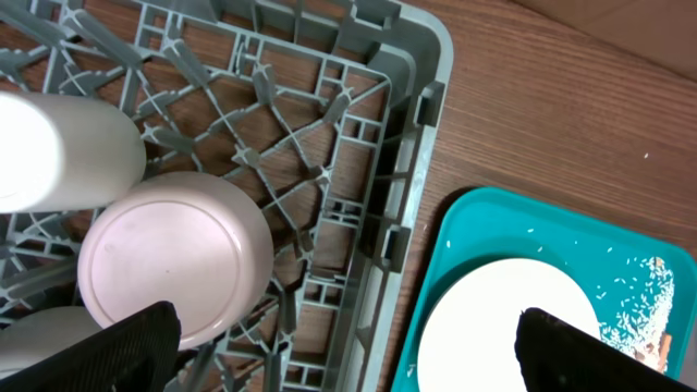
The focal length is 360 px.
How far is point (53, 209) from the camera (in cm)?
18.3
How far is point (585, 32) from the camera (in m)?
0.355
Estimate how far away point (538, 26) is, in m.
0.349
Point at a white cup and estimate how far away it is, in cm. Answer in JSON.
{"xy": [71, 143], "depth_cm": 17.4}
